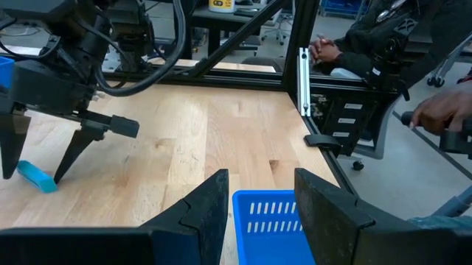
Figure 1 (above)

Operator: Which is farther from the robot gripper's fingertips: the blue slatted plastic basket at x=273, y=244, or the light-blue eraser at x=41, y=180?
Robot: light-blue eraser
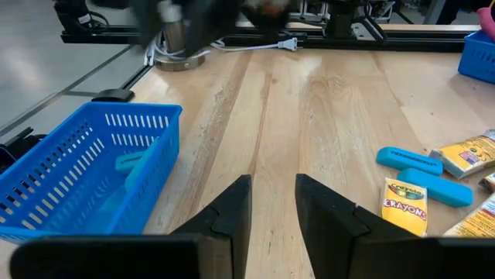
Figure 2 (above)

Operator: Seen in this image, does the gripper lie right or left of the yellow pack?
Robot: left
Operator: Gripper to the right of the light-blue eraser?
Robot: No
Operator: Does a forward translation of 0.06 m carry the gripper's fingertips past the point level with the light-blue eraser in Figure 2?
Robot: No
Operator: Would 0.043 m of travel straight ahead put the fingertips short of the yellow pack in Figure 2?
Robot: Yes
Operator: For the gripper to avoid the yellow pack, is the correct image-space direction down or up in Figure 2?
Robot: up
